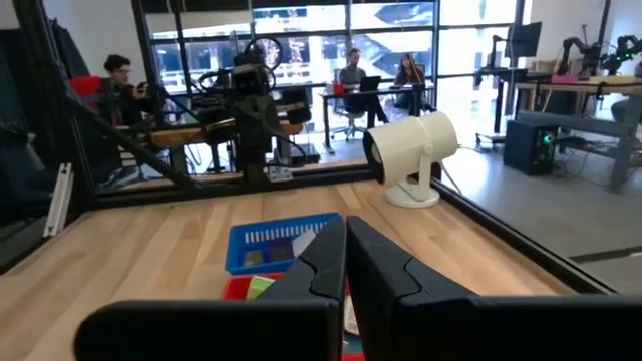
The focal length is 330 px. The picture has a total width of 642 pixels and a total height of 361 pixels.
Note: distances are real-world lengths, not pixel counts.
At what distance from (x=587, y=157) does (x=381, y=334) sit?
160.06 inches

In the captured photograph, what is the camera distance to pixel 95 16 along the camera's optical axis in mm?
3146

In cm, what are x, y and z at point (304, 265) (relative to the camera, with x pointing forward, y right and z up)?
(7.1, -0.3, -1.9)

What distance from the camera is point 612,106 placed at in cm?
271.7

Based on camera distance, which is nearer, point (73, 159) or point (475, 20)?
point (73, 159)

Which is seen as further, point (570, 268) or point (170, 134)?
point (170, 134)

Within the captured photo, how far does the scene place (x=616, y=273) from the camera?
1638mm

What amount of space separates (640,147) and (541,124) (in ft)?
2.303

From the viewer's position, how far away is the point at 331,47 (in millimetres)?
4154

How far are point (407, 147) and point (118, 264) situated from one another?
1.627 feet

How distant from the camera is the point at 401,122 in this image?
598 millimetres

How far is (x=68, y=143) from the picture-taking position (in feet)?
2.118

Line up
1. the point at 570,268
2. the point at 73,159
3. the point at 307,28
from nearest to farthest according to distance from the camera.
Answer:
the point at 570,268
the point at 73,159
the point at 307,28

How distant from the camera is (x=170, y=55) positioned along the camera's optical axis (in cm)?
339.2

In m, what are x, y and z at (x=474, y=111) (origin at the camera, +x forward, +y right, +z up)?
(4.301, 2.067, 0.871)

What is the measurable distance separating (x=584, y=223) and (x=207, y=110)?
8.311 feet

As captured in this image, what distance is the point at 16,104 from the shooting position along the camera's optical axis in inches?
110.35

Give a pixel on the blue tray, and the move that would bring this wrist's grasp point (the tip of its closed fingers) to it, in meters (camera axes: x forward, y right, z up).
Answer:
(273, 244), offset (0.338, -0.073, -0.073)
